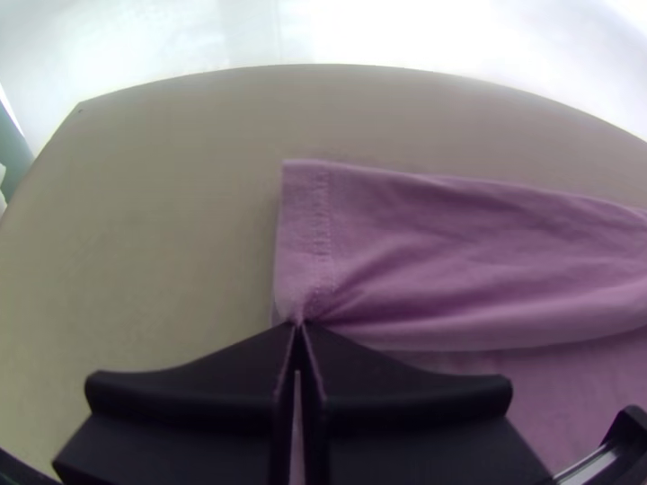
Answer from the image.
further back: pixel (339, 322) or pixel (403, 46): pixel (403, 46)
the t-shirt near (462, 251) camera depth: 14.7 centimetres
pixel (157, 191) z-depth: 17.6 centimetres
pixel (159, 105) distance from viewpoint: 23.6 centimetres
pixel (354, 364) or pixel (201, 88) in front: pixel (354, 364)
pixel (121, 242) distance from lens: 15.5 centimetres
